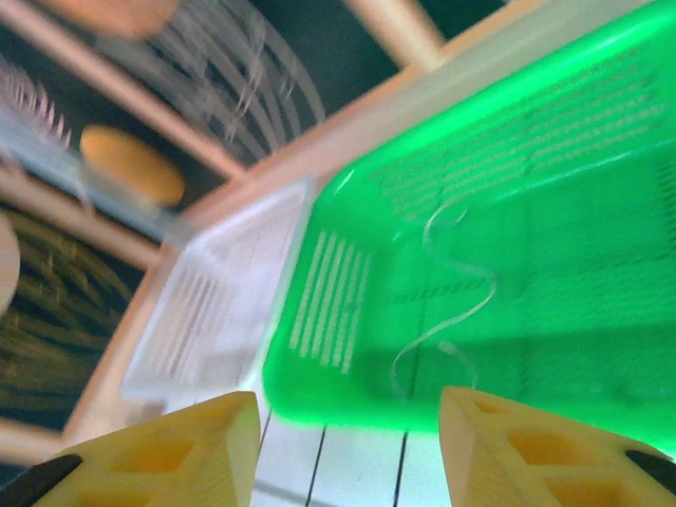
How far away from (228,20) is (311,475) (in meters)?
0.461

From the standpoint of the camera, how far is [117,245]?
0.769 m

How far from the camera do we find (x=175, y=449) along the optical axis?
2.78 inches

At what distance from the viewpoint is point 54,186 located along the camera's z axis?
0.716m

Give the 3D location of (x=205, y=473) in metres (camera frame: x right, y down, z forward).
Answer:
(-0.020, 0.032, 0.061)

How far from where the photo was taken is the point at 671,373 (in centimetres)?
23.7

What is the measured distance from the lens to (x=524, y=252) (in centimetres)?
34.5

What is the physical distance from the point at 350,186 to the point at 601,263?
23.9 centimetres

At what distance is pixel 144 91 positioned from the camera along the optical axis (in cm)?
54.4

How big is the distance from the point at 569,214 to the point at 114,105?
0.585m

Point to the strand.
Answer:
[453, 321]

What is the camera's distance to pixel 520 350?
30.7 cm

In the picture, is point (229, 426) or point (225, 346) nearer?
point (229, 426)

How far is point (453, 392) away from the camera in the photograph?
85mm

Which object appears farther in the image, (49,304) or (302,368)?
(49,304)

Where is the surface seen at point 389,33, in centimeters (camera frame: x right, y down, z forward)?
(4.9, -21.5, 39.7)

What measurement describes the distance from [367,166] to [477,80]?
137mm

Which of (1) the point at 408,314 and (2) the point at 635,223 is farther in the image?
(1) the point at 408,314
